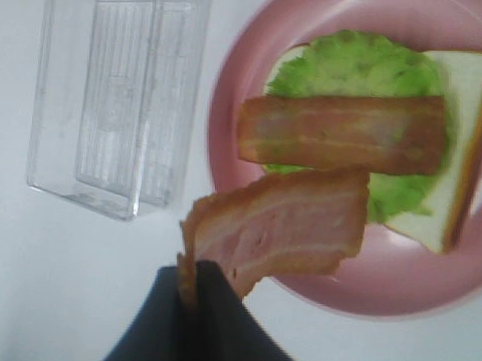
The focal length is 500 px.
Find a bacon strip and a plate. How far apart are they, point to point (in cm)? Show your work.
Bacon strip: pixel (386, 135), depth ≈ 28.0 cm
Plate: pixel (428, 2), depth ≈ 28.8 cm
Offset in the image plane ≈ 8.1 cm
Depth offset = 28.8 - 28.0 = 0.8 cm
Distance = √(offset in the image plane² + depth offset²) = √(8.1² + 0.8²) = 8.1 cm
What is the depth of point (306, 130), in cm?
31.0
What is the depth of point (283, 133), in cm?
31.9
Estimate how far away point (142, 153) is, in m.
0.436
